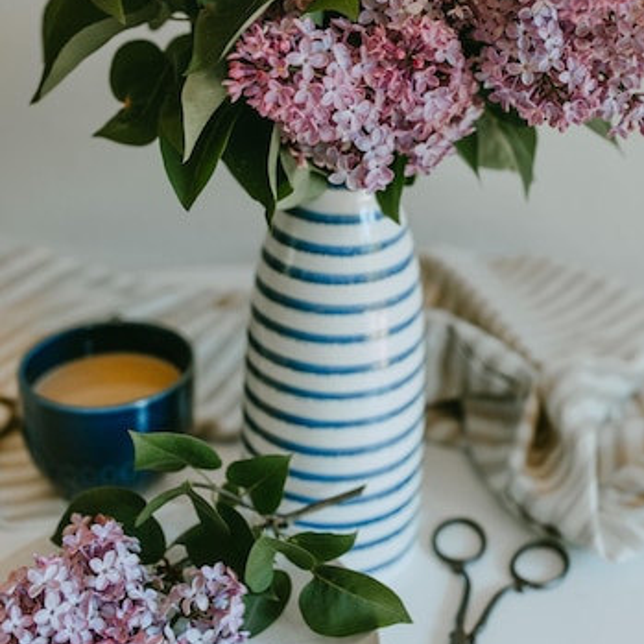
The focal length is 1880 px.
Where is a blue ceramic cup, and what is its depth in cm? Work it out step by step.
Location: (102, 399)
Endpoints: (32, 458), (179, 334)
Size in the image = √((179 - 32)² + (458 - 334)²) = 192 px
Actual size ≈ 11.2 cm
Distance from the camera = focal length × actual size / size in the image = 1880 × 11.2 / 192 = 109.7 cm
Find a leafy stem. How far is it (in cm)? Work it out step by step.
Location: (246, 536)
Endpoints: (87, 491), (408, 617)
Size in the image = √((408 - 87)² + (617 - 491)²) = 345 px
Actual size ≈ 16.6 cm
Distance from the camera = focal length × actual size / size in the image = 1880 × 16.6 / 345 = 90.5 cm
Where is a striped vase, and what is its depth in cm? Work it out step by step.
Location: (340, 369)
Endpoints: (325, 192), (362, 569)
Size in the image = √((362 - 325)² + (569 - 192)²) = 379 px
Actual size ≈ 19.9 cm
Distance from the camera = focal length × actual size / size in the image = 1880 × 19.9 / 379 = 98.7 cm
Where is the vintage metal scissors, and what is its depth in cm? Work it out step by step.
Location: (521, 569)
Endpoints: (464, 582), (561, 547)
Size in the image = √((561 - 464)² + (582 - 547)²) = 103 px
Actual size ≈ 5.8 cm
Distance from the camera = focal length × actual size / size in the image = 1880 × 5.8 / 103 = 105.9 cm
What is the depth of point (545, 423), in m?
1.143
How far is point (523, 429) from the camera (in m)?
1.121
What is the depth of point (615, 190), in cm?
130.3
